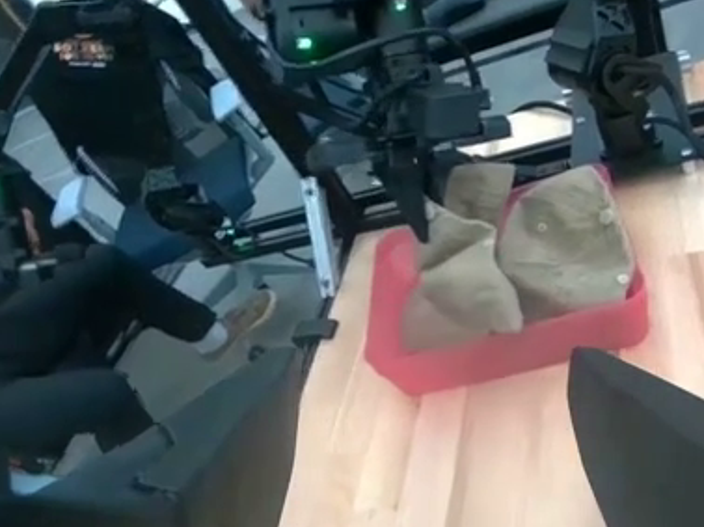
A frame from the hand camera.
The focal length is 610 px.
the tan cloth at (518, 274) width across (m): 0.184
